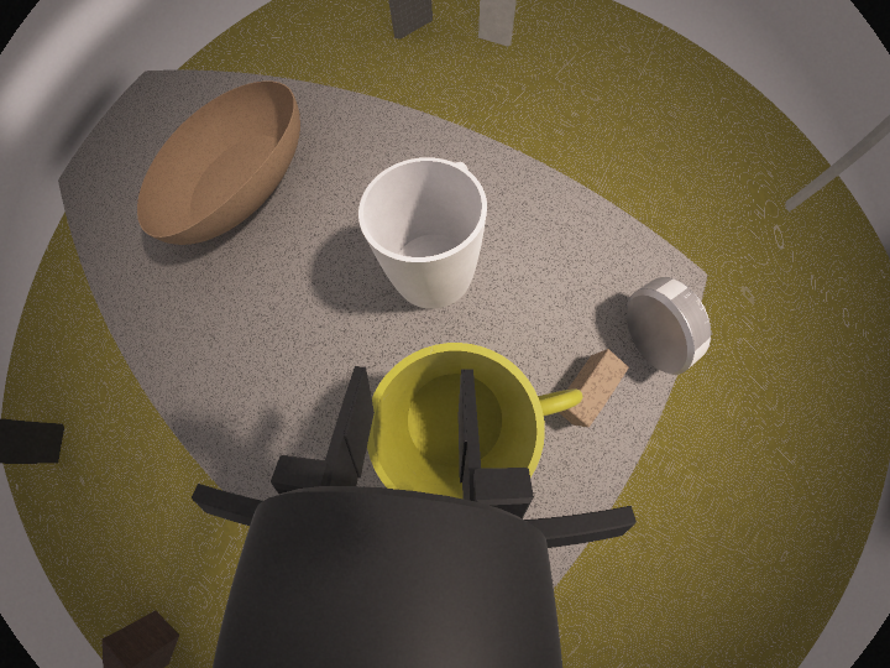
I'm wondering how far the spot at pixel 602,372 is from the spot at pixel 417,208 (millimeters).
~208 mm.
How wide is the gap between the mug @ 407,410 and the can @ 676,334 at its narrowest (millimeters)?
~101 mm.
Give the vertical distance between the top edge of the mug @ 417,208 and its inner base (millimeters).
~103 mm.
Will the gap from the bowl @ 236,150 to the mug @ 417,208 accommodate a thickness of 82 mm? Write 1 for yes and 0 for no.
1
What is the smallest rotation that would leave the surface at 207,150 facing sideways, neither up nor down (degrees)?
~46°.
